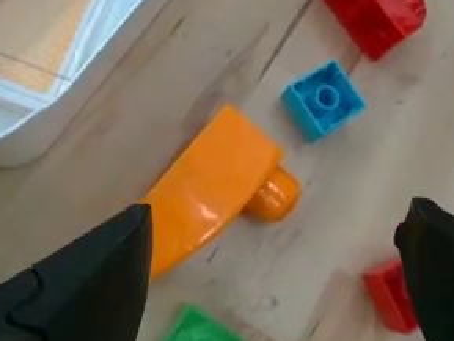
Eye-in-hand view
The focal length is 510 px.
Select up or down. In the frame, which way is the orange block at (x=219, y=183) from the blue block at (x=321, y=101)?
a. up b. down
b. down
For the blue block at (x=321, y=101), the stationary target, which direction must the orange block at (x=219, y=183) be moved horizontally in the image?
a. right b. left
a. right
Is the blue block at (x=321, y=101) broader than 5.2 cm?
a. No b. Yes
a. No
